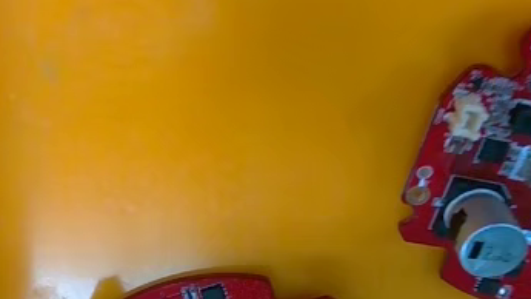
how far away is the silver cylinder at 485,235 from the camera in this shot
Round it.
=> about 5 in
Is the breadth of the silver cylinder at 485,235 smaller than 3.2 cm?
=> yes
